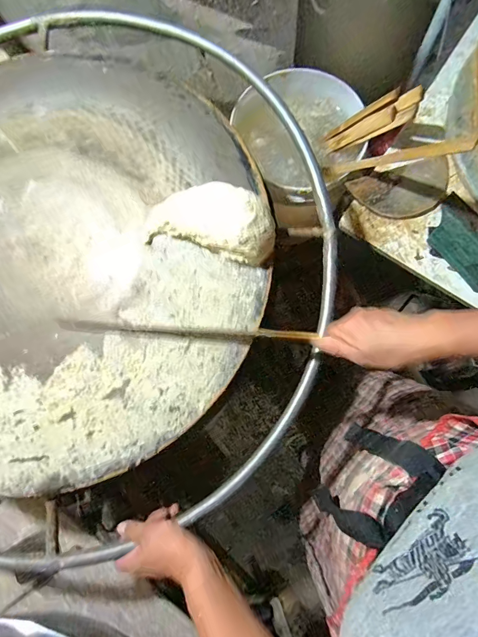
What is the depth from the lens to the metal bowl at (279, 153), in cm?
78.0
